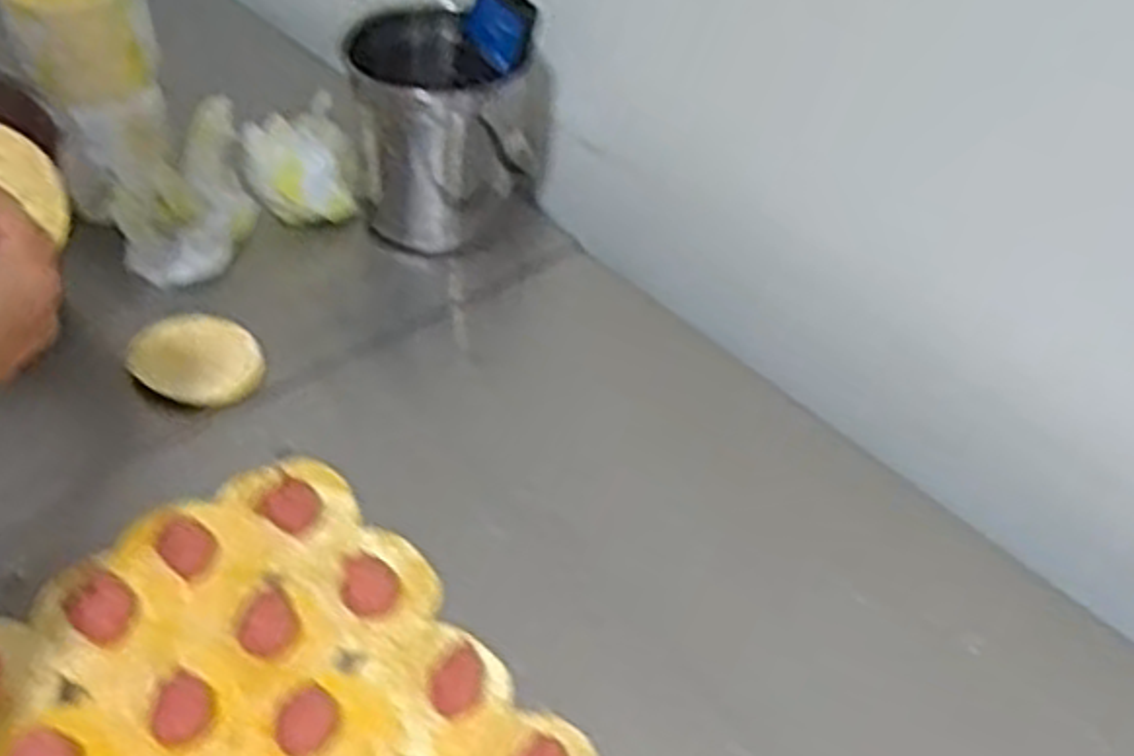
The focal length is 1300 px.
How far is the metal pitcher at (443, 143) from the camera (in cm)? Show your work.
Edge pixels: (443, 0), (443, 257)
Physical span ≈ 18.4 cm
Span in the image = 257 - 0 = 257 px
Depth = focal length · physical span / span in the image = 1300 · 18.4 / 257 = 93.1 cm
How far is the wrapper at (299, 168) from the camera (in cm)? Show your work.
Edge pixels: (316, 91), (316, 227)
Physical span ≈ 10.1 cm
Span in the image = 227 - 91 = 136 px
Depth = focal length · physical span / span in the image = 1300 · 10.1 / 136 = 96.5 cm
